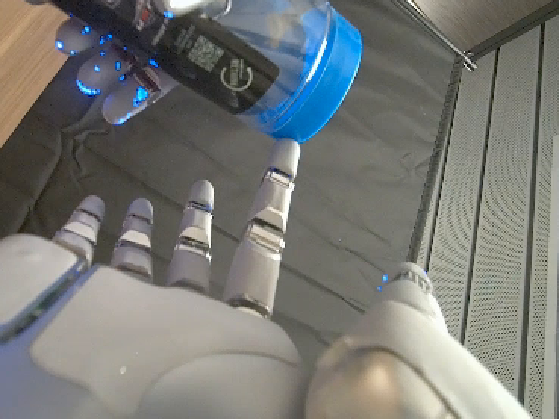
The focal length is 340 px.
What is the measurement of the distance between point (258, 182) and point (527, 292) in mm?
1172

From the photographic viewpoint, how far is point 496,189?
5.373ft

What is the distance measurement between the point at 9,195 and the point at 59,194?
67mm

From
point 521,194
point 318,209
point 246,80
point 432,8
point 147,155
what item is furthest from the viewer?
point 432,8

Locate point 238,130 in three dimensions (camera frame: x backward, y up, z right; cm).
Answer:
(-66.5, 14.5, -8.6)

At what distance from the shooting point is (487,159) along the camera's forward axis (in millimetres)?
1744

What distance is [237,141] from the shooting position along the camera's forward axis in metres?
0.658

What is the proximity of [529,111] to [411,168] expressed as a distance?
3.670 ft

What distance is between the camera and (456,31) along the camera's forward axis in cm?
201.9

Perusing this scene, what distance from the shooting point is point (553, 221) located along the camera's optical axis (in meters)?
1.415

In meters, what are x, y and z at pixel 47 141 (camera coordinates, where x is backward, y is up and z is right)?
(-0.467, 0.098, -0.361)

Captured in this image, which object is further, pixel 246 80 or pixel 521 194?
pixel 521 194

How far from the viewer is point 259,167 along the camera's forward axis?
679 mm

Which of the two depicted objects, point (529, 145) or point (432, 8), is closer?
point (529, 145)

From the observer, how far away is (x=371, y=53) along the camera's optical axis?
903 mm

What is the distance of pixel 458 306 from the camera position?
4.978 ft

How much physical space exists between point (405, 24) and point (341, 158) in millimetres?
447
